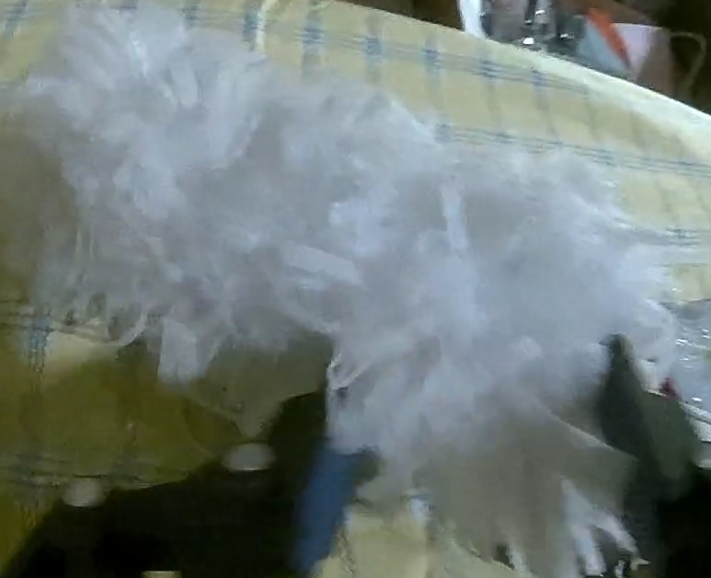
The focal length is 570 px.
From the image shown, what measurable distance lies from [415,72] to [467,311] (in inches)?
6.59

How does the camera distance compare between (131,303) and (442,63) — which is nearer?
(131,303)

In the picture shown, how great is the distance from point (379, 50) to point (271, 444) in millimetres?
208

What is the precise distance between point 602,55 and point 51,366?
0.63 metres

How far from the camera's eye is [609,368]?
0.10 meters

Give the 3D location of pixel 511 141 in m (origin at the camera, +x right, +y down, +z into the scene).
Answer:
(0.069, -0.066, 0.240)

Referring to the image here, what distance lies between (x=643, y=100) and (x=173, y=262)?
28.5 centimetres

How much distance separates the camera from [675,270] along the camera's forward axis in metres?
0.22

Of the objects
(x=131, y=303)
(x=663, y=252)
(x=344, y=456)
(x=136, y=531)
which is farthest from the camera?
(x=663, y=252)

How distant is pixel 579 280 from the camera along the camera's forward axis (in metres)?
0.12

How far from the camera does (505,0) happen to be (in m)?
0.55

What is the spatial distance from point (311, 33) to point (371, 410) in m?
0.19

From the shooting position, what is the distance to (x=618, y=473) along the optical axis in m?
0.09

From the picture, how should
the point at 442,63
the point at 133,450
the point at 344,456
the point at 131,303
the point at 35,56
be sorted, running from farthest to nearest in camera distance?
the point at 442,63 → the point at 35,56 → the point at 133,450 → the point at 131,303 → the point at 344,456

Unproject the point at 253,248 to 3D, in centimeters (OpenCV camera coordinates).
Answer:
(-2.2, -0.8, 11.8)

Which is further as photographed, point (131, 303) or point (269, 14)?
point (269, 14)

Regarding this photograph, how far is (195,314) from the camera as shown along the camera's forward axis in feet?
0.39

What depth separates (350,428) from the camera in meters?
0.10

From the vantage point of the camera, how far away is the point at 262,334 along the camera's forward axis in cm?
11.7

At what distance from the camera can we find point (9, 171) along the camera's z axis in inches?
4.80

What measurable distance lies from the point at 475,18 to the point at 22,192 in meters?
0.51

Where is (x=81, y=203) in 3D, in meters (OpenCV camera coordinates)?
(-0.062, -0.016, 0.116)

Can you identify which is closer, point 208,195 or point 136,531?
point 136,531
